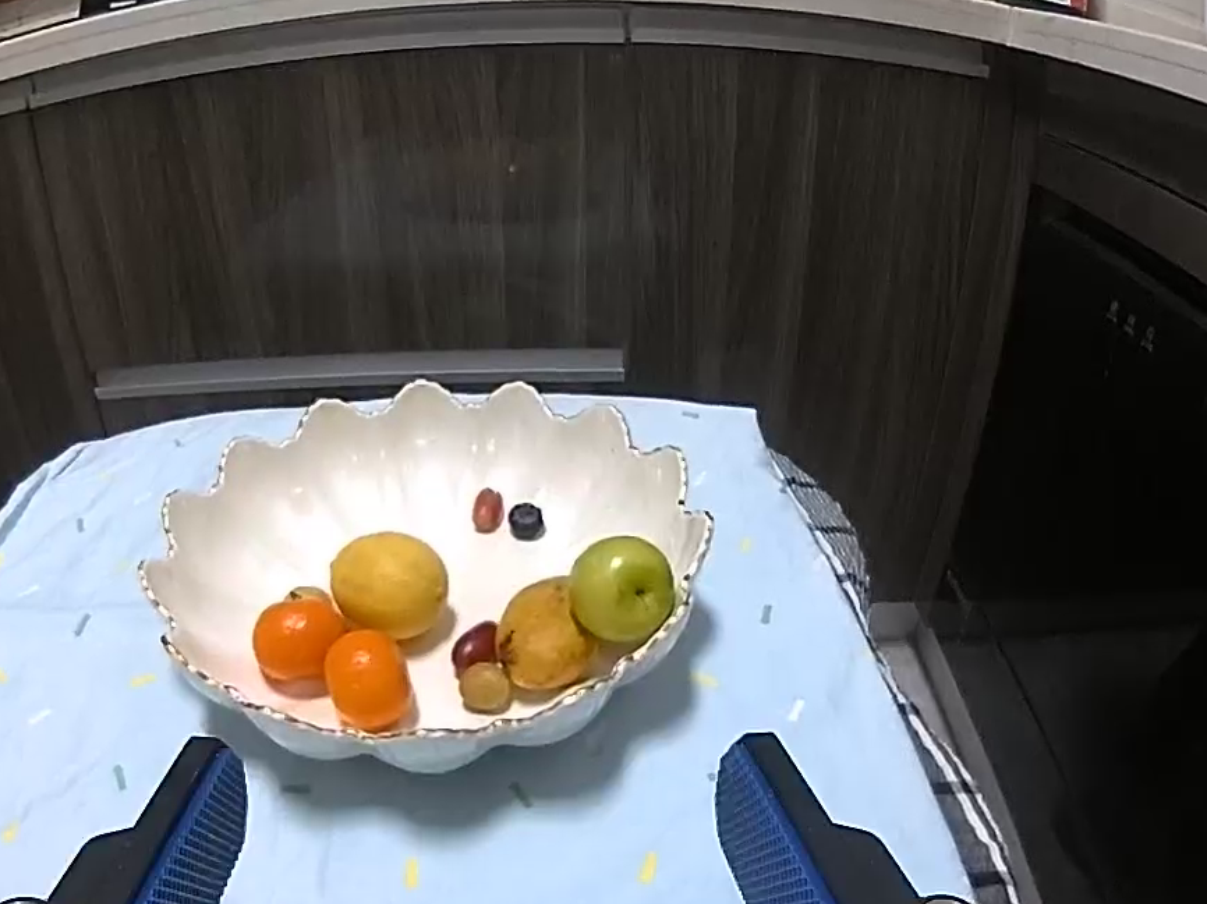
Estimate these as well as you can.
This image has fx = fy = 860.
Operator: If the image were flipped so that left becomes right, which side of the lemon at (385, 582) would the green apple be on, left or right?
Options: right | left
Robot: left
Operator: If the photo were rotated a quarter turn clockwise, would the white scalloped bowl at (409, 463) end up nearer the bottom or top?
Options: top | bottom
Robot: top
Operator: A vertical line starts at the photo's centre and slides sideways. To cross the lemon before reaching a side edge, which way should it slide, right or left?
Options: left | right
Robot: left
